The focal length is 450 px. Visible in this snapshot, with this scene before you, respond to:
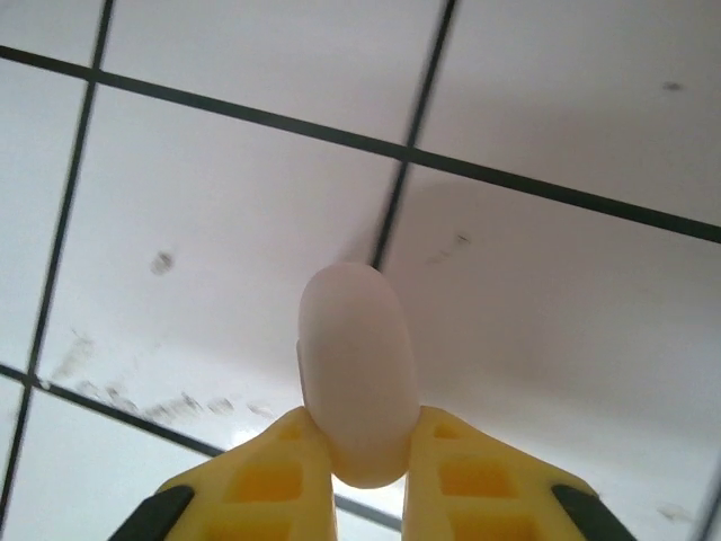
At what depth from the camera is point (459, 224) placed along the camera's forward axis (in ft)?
0.39

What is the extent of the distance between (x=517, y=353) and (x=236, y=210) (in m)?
0.09

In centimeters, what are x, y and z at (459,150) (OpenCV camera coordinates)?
(2.6, -3.3, 11.7)

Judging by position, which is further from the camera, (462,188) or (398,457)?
(462,188)

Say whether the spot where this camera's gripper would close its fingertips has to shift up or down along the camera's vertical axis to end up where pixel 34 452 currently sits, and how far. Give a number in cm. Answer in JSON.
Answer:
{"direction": "down", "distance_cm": 2.5}

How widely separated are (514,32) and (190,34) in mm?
91

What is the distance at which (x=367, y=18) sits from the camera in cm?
11.9

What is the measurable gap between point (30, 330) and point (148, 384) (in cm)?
4.5

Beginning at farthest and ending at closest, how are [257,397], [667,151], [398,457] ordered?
[257,397] → [667,151] → [398,457]

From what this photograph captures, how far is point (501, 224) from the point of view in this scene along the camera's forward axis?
11.6cm

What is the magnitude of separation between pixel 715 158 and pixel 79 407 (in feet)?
0.64

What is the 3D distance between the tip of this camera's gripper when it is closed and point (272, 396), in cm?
4.7

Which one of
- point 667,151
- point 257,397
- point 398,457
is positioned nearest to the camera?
point 398,457

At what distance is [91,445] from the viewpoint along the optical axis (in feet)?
0.47

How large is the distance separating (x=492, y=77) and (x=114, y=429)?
154mm

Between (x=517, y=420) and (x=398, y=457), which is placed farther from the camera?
(x=517, y=420)

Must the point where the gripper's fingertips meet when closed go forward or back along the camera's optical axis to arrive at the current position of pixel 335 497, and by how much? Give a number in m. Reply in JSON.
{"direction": "back", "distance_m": 0.032}

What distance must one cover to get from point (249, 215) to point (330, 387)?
0.07m

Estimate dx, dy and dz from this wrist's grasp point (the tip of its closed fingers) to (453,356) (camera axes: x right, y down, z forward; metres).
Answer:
(0.023, -0.012, 0.028)

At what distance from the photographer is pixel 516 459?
7.0cm

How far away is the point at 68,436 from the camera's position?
0.473 feet

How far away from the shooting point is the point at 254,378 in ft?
0.43

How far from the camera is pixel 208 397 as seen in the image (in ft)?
0.44

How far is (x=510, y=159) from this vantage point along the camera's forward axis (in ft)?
0.38

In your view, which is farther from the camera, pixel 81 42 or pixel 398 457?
pixel 81 42

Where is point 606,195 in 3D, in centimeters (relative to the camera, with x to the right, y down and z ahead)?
(6.2, -2.0, 11.2)

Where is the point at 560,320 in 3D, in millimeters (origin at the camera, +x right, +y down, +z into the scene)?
(52, 12, 115)
